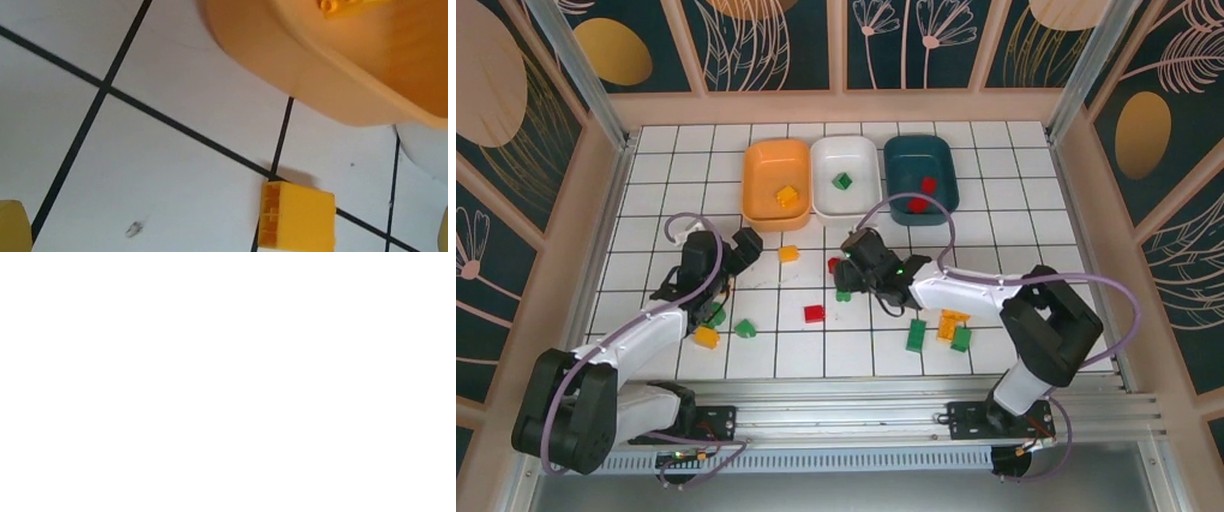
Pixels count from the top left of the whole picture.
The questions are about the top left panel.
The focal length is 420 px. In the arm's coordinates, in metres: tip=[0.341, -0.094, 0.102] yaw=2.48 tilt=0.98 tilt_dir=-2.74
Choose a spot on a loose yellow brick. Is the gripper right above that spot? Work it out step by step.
Loose yellow brick: at (296, 216)
Where the gripper would land: (93, 222)
Error right in the image ~ 0.095 m
Error up in the image ~ 0.004 m
Image right, in the arm's axes = (cos(yaw), sin(yaw)) = (cos(2.48), sin(2.48)) = (-0.789, 0.614)
Image up, in the arm's axes = (-sin(yaw), cos(yaw)) = (-0.614, -0.789)
Move = error right * image right + error up * image up = 0.095 * (-0.789, 0.614) + 0.004 * (-0.614, -0.789) = (-0.077, 0.055) m
Goal = tip + move = (0.341, -0.094) + (-0.077, 0.055) = (0.264, -0.039) m
Distance to move = sqrt((-0.077)**2 + 0.055**2) = 0.095 m
Lined up (within 0.02 m)? 0.095 >= 0.02, so no
